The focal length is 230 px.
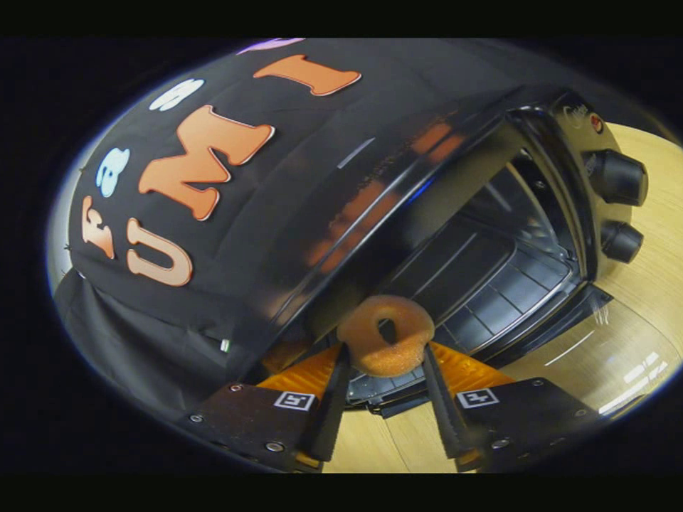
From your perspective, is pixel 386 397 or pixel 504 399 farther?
pixel 386 397

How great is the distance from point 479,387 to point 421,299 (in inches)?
6.09

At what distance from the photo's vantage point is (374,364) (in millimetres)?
121

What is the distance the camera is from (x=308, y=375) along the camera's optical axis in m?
0.098

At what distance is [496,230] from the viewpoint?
0.173 meters

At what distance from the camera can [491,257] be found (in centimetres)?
17.5

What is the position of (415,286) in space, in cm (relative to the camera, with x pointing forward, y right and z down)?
(23.4, 7.7, 3.7)

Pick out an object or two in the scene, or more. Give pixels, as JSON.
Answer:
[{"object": "wooden table", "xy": [664, 235]}, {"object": "donut", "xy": [386, 345]}, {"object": "rack", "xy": [500, 285]}, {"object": "oven", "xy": [422, 213]}]

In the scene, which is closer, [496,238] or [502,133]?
[502,133]

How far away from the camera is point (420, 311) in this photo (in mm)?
141

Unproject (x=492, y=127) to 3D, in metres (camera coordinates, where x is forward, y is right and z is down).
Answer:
(0.062, 0.054, -0.058)

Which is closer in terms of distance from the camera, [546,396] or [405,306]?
[546,396]

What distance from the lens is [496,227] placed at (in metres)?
0.170

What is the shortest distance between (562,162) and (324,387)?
15.5cm

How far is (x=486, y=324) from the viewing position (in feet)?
0.528

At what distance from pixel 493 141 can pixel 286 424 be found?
0.435 ft

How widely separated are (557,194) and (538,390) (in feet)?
0.333

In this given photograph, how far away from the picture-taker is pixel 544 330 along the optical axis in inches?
4.87
